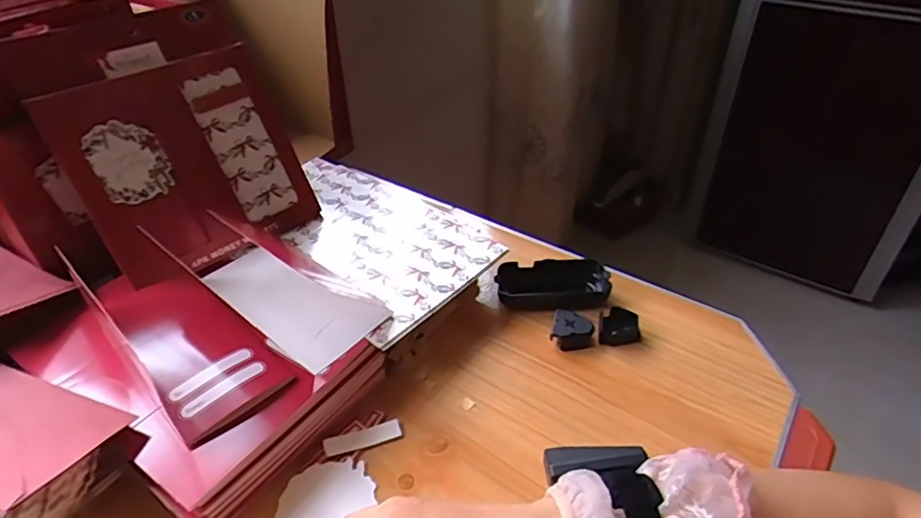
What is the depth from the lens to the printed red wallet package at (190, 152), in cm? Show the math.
Edge pixels: (107, 78), (203, 273)
Real size across the view ≈ 20.8 cm
Size in the image = √((203 − 107)² + (273 − 78)²) = 217 px
Focal length ≈ 570 px
Depth = focal length × real size / size in the image = 570 × 20.8 / 217 = 54.6 cm
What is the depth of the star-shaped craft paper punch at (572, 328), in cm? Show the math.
Edge pixels: (551, 331), (595, 330)
Real size across the view ≈ 4.1 cm
Size in the image = √((595 − 551)² + (331 − 330)²) = 44 px
Depth = focal length × real size / size in the image = 570 × 4.1 / 44 = 53.1 cm
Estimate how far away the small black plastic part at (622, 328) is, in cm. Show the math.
Edge pixels: (598, 332), (641, 332)
Real size across the view ≈ 4.0 cm
Size in the image = 641 − 598 = 43 px
Depth = focal length × real size / size in the image = 570 × 4.0 / 43 = 53.0 cm
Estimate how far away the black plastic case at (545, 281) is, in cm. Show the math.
Edge pixels: (496, 284), (610, 282)
Real size across the view ≈ 11.6 cm
Size in the image = √((610 − 496)² + (284 − 282)²) = 114 px
Depth = focal length × real size / size in the image = 570 × 11.6 / 114 = 58.0 cm
